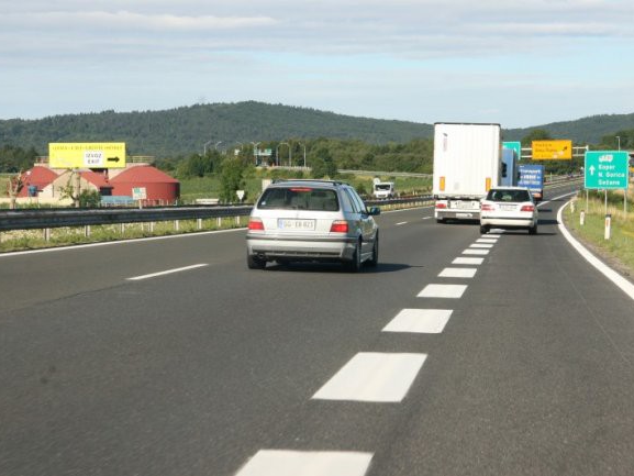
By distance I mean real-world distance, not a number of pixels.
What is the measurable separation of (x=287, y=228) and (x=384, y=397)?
9.19 meters

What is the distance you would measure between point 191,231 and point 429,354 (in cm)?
2299

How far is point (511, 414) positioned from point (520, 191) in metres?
26.6

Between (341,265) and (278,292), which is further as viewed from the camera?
(341,265)

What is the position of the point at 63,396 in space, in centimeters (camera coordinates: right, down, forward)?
(-151, 94, 636)

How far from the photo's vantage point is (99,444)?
521 cm

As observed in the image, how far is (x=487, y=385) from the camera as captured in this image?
695 cm

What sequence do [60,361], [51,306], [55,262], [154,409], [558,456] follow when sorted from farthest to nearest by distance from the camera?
[55,262] > [51,306] > [60,361] > [154,409] > [558,456]

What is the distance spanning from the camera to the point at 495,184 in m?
38.6

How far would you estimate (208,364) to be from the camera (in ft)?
24.8

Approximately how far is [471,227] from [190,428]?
3298 cm

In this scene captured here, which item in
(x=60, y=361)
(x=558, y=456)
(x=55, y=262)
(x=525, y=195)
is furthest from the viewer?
(x=525, y=195)

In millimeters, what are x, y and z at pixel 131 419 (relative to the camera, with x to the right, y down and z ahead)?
(-1001, 978, 5777)

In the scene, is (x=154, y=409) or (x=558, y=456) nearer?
(x=558, y=456)

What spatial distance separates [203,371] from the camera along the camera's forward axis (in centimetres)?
729

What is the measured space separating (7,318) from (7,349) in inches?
74.6

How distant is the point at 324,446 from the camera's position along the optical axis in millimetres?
5199

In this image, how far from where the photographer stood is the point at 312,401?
629 centimetres

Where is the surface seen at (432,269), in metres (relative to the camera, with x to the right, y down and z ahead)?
(1.83, 0.51, 16.97)

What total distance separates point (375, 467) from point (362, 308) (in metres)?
6.47

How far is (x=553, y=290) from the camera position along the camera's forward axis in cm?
1376

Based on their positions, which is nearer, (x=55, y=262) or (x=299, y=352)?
(x=299, y=352)

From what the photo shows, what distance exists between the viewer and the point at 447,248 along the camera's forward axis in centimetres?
2319
